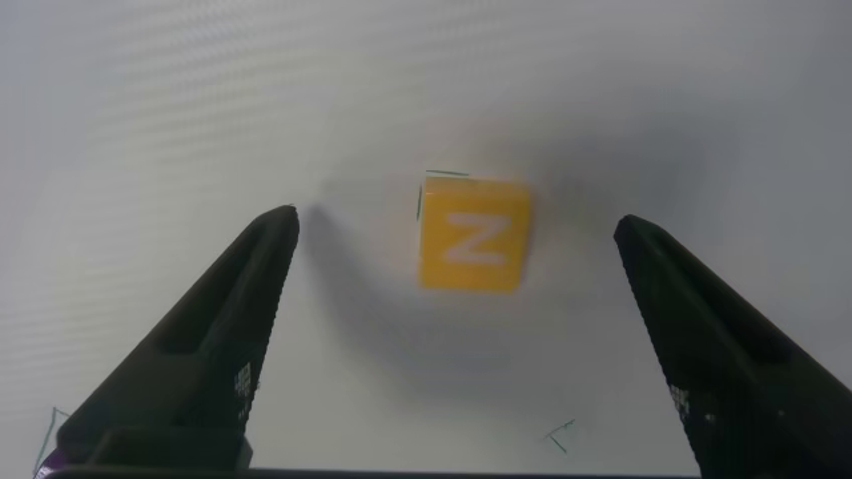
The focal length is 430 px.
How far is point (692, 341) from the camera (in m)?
0.09
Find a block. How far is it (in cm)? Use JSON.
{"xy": [474, 210], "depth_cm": 11.6}
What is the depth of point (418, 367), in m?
0.16
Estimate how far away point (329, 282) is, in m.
0.14
